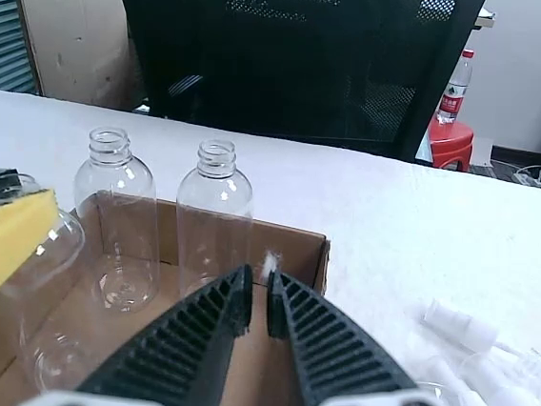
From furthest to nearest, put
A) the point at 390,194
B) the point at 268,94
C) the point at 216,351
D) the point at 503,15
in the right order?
1. the point at 503,15
2. the point at 268,94
3. the point at 390,194
4. the point at 216,351

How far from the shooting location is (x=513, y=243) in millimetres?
377

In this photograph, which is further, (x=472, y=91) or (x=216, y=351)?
(x=472, y=91)

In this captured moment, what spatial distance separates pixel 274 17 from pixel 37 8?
1023 mm

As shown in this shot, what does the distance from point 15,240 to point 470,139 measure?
154.4cm

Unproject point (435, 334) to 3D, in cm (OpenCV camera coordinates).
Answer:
(11.0, 8.8, 28.4)

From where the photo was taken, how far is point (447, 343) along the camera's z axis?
0.278m

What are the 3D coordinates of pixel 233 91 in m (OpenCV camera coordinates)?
(-0.060, -0.183, 0.710)

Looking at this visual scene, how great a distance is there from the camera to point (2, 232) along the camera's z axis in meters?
0.134

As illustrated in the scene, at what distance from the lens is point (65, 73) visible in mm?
1502

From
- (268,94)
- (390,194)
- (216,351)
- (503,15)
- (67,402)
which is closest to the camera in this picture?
(67,402)

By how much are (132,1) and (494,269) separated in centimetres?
62.1

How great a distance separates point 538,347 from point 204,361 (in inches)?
10.92

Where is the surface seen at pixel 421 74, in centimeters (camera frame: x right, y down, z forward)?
(22.0, -18.7, 63.0)

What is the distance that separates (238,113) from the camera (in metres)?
0.735

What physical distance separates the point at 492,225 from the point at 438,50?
308 millimetres

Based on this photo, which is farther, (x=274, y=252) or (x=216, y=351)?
(x=274, y=252)

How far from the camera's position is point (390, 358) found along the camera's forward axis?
90mm

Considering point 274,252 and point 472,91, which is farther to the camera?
point 472,91

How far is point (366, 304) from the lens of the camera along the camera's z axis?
0.986 ft

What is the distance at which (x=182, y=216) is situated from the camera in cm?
23.7

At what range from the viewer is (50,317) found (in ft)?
0.858

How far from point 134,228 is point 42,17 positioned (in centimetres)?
137.3
